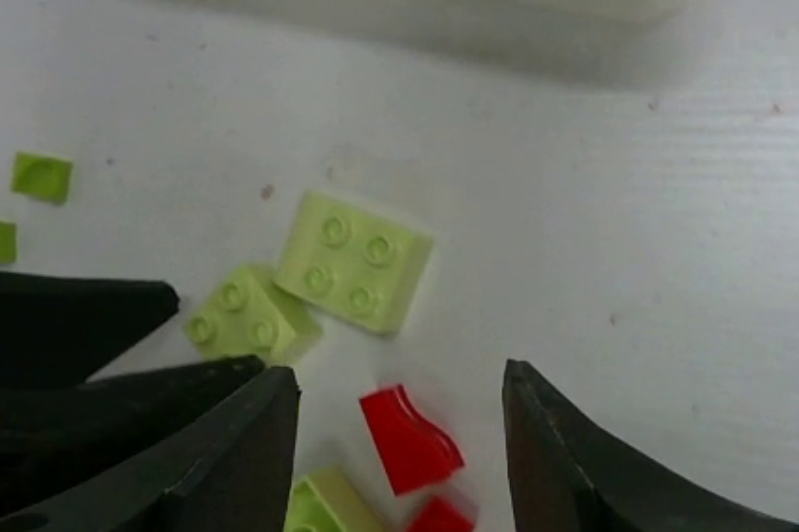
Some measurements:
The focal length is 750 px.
<question>In pixel coordinates, is x of the lime green lego at (356, 264) minus x of the lime green brick at (38, 175) negative or positive?</question>
<answer>positive</answer>
<question>If I tell a helper to swap the lime green lego at (356, 264) with the lime green brick at (38, 175), in which direction would they carry the lime green brick at (38, 175) across the image, left or right?</question>
<answer>right</answer>
